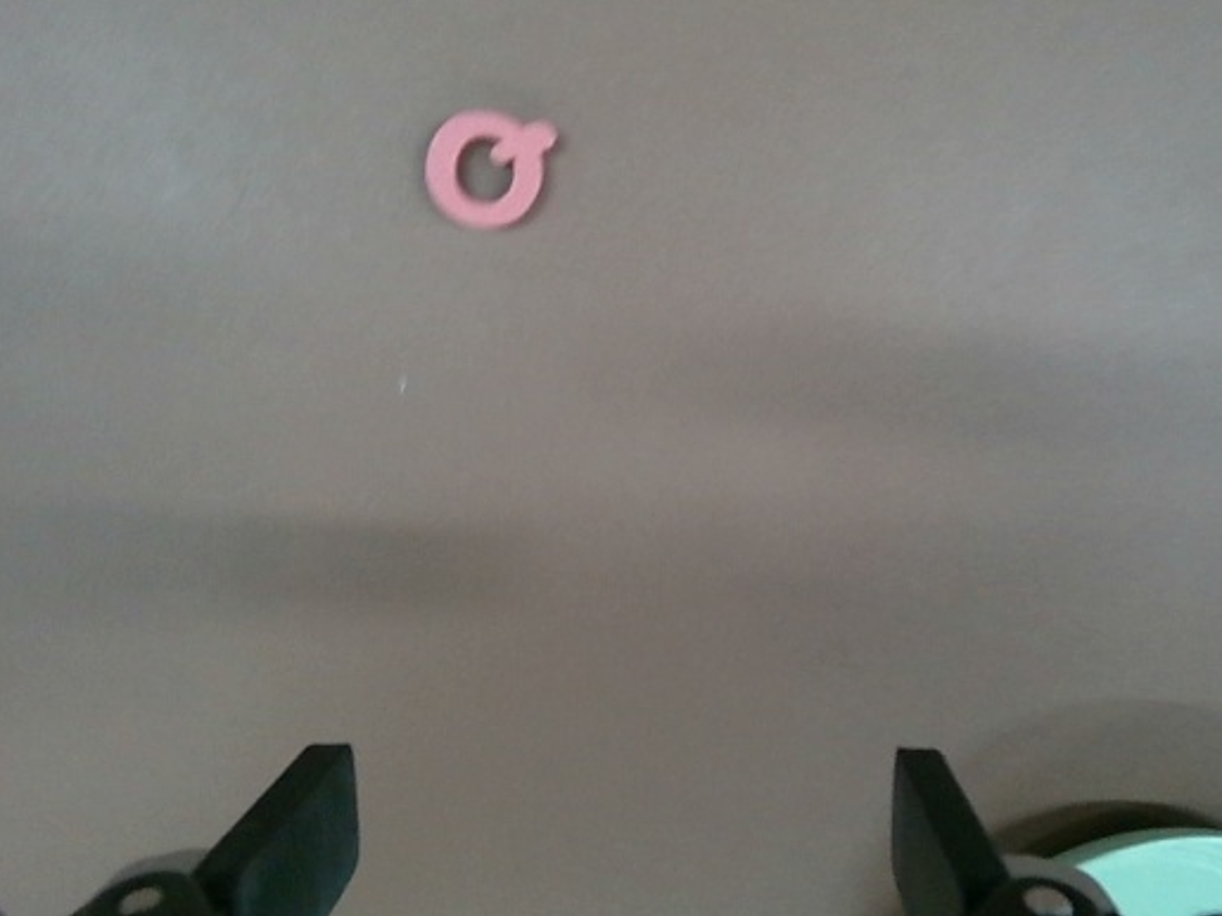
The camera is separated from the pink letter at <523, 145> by ten inches.
